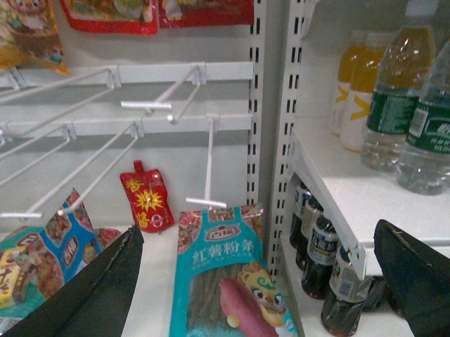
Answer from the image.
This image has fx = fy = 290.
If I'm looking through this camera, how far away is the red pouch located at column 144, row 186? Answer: 63.5 cm.
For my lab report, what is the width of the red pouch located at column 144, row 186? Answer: 8.9 cm.
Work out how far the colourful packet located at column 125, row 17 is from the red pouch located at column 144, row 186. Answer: 33.7 cm.
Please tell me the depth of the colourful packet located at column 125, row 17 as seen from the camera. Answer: 44.1 cm.
